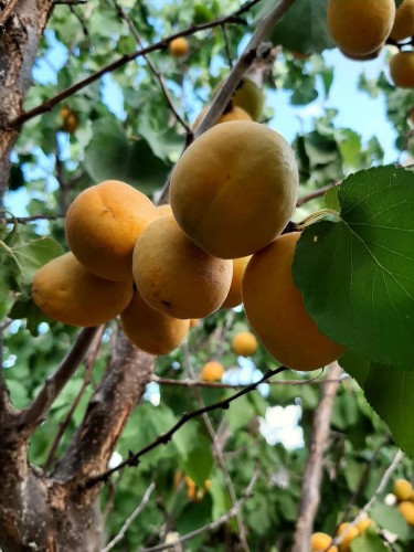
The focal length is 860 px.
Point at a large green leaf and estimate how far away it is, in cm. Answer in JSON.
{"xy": [123, 159], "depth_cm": 55.6}
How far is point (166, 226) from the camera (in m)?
0.335
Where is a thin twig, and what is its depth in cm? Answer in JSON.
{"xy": [179, 424], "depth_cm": 42.5}
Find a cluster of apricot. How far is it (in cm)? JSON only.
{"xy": [191, 250], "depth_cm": 32.9}
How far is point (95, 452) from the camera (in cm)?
47.4
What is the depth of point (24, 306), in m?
0.429
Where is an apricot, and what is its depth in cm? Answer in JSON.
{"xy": [284, 309], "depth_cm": 30.5}
